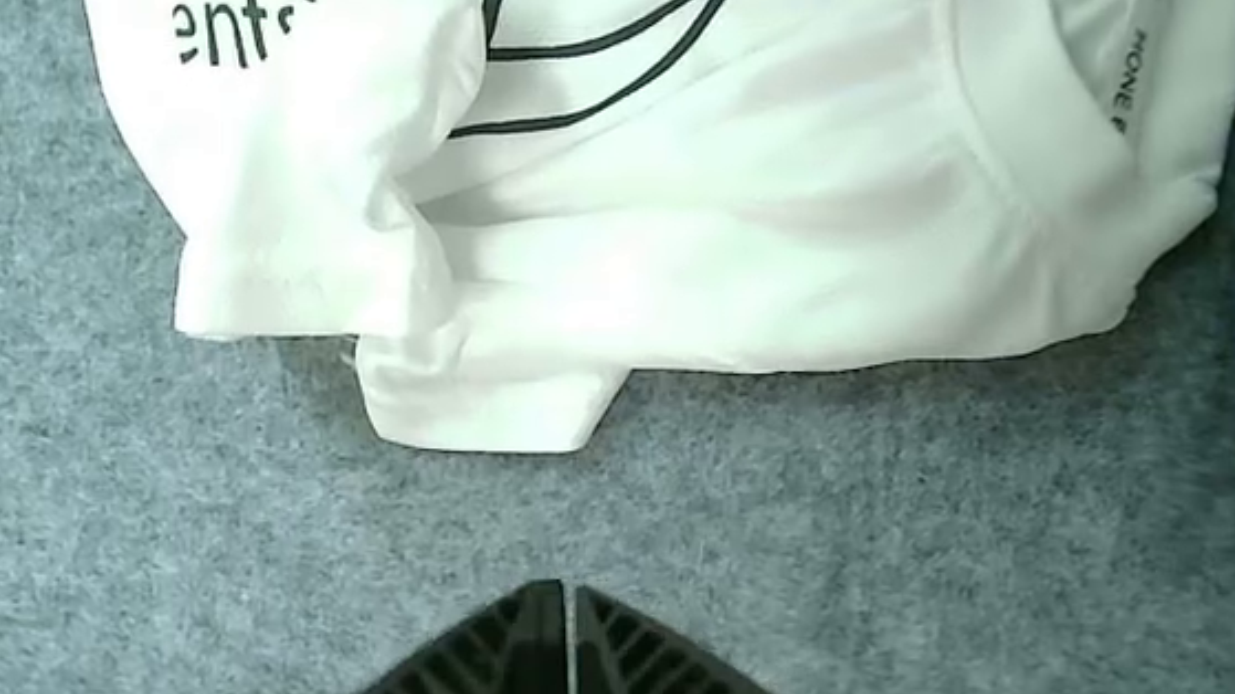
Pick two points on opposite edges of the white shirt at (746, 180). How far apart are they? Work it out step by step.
True span ≈ 23.3 cm
Opposite edges: (149, 180), (1218, 180)
Span in pixels = 1218 - 149 = 1069 px
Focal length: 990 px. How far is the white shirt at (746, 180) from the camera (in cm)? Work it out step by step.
Distance = focal length · true span / span in pixels = 990 · 23.3 / 1069 = 21.6 cm
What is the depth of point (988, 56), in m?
0.185
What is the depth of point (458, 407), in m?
0.228
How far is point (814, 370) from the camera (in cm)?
20.3
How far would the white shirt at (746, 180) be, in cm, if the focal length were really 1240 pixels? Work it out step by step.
Distance = focal length · true span / span in pixels = 1240 · 23.3 / 1069 = 27.0 cm
